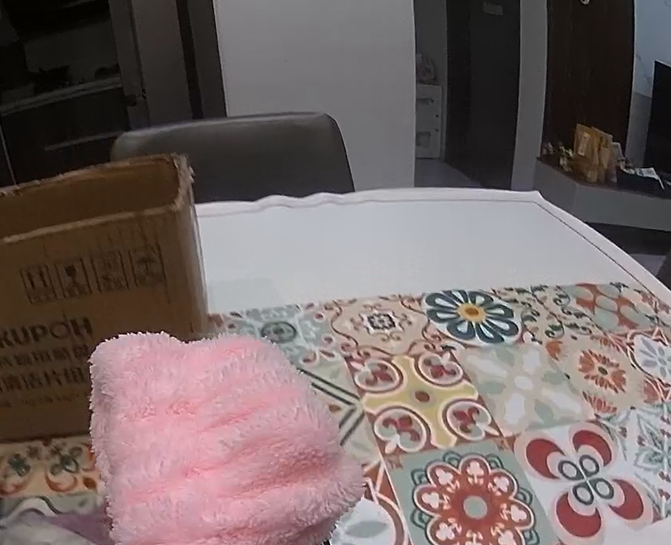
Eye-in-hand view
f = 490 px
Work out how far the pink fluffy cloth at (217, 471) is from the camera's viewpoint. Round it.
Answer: 9 cm
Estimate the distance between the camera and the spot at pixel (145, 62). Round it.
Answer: 147 cm
